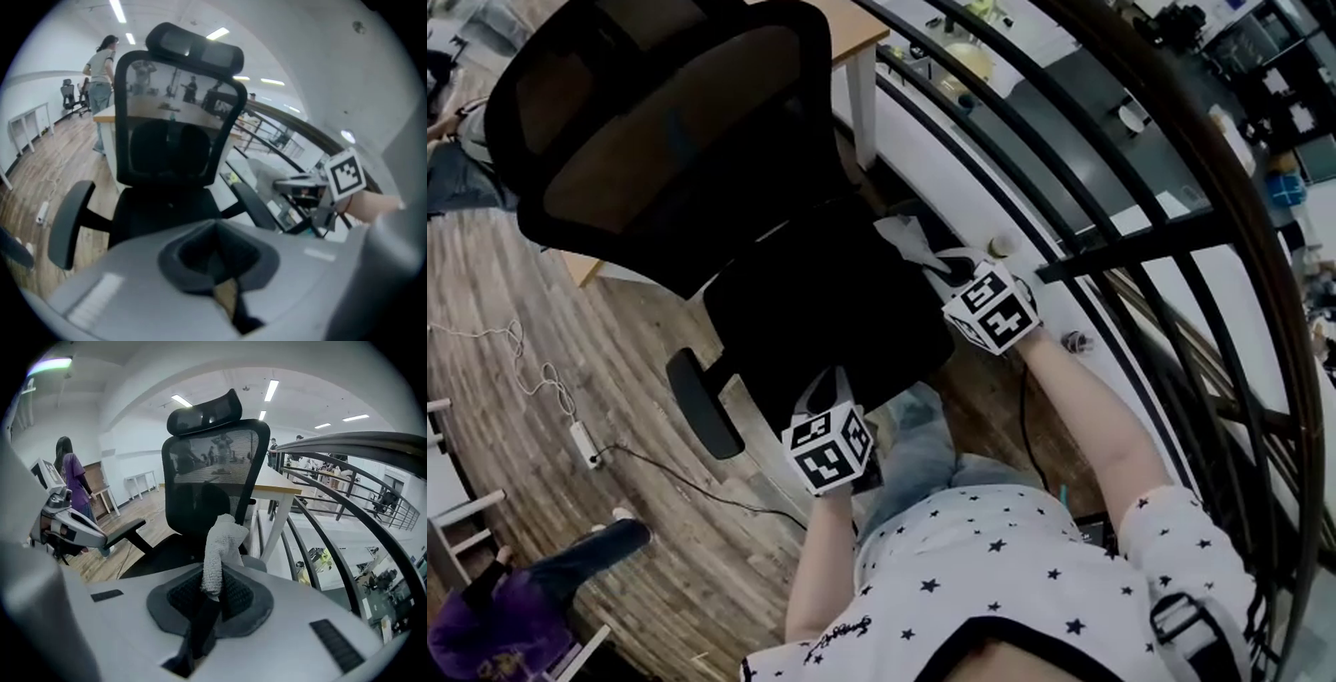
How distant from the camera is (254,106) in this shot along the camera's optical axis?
0.63 metres

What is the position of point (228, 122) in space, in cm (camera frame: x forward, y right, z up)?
(40.7, 5.9, 20.6)

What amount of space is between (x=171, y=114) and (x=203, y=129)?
13.4 centimetres

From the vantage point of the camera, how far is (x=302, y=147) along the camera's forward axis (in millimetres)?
3730

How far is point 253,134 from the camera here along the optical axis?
2.291ft

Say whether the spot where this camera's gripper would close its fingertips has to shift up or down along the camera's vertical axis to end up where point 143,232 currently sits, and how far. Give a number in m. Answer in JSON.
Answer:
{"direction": "down", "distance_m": 0.172}

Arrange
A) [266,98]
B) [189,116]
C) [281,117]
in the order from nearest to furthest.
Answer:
[189,116], [281,117], [266,98]

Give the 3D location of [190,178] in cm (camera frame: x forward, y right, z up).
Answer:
(46.8, -11.6, -4.0)

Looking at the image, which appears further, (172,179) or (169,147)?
(172,179)

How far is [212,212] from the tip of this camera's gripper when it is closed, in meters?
0.38

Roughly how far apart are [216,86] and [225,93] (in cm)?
4.7

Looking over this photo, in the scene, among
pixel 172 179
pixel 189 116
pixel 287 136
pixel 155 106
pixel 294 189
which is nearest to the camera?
pixel 294 189

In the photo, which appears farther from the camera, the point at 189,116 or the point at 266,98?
the point at 266,98

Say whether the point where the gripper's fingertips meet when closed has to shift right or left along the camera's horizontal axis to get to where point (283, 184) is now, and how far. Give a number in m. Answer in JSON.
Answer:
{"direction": "right", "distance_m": 0.148}

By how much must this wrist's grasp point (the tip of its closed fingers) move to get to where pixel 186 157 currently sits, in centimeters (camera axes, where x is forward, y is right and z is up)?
(29.1, -12.4, 10.4)

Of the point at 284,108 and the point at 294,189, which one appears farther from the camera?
the point at 284,108

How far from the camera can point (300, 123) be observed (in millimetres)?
411

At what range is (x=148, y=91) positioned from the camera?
0.24 m

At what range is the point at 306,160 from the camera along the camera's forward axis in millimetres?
3723

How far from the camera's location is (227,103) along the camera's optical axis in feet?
1.21

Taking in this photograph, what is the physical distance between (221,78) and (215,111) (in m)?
0.14

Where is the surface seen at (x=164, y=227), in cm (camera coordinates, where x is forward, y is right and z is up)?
(32.8, -18.9, -22.1)

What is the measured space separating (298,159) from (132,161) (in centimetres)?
563.0

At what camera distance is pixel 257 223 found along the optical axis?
28.9cm

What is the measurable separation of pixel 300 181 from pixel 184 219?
16.46 inches

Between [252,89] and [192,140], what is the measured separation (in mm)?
5969

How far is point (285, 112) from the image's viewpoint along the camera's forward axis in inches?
18.80
